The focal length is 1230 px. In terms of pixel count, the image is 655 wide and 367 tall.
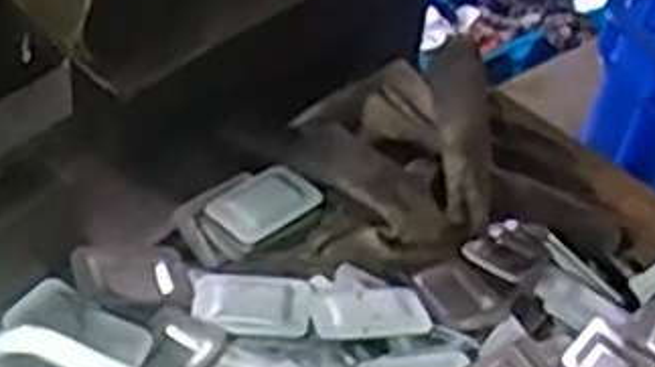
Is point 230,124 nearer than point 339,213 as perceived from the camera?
No

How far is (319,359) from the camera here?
0.41 metres

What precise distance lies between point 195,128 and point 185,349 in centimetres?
11.9

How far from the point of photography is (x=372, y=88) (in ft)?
1.58

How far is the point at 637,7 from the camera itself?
2.231 feet

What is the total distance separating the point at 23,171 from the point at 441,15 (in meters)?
1.29

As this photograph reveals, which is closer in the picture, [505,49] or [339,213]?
[339,213]

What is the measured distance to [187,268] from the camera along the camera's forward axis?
1.421 feet

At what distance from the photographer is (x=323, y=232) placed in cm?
43.9

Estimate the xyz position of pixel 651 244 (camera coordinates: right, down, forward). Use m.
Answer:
(0.127, 0.024, 0.488)

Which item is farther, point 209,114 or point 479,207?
point 209,114

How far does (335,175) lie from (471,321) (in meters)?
0.07

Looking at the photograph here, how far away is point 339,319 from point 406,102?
0.10m

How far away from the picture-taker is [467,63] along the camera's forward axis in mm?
437

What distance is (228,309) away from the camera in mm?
423

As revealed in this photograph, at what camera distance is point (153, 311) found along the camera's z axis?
414 millimetres

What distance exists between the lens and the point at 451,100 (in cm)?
44.1

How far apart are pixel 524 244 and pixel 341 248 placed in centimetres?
8.1

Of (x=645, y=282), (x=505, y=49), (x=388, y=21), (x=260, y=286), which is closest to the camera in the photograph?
(x=260, y=286)

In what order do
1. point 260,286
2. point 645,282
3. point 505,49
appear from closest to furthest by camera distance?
point 260,286, point 645,282, point 505,49

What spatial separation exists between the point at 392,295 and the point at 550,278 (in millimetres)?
72

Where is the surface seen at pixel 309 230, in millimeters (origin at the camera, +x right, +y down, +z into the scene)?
(-7, 17, 448)

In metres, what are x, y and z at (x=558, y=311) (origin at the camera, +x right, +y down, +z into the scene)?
(0.082, 0.046, 0.442)
